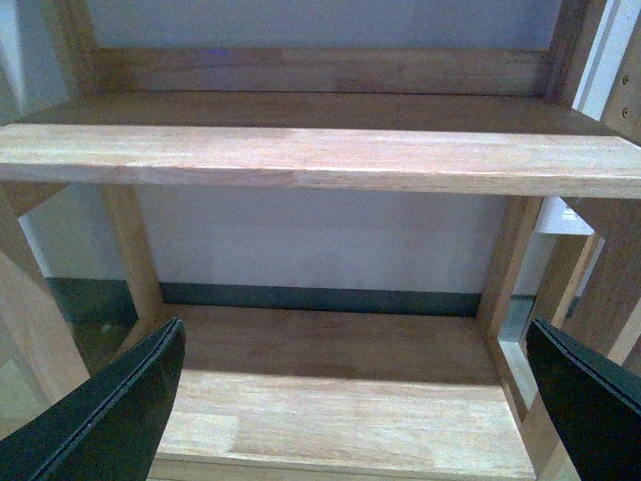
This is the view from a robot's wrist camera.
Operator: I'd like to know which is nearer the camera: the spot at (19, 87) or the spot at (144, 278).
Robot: The spot at (19, 87) sits closer.
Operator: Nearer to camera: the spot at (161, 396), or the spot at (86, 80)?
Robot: The nearer one is the spot at (161, 396).
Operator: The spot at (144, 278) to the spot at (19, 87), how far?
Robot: Roughly 35 cm.
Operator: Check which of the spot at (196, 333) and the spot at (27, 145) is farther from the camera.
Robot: That's the spot at (196, 333).
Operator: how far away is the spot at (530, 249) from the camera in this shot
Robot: Depth: 66 cm.
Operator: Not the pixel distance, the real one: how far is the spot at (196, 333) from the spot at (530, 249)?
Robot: They're about 60 cm apart.
